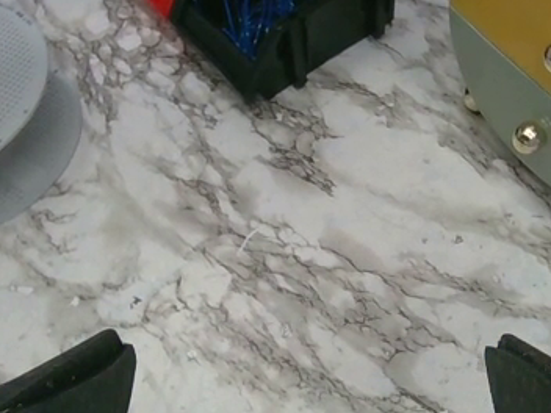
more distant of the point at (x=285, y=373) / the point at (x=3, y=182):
The point at (x=3, y=182).
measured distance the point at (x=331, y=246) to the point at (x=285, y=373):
10 centimeters.
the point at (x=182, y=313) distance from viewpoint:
45 centimeters.
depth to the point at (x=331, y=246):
46 centimeters.
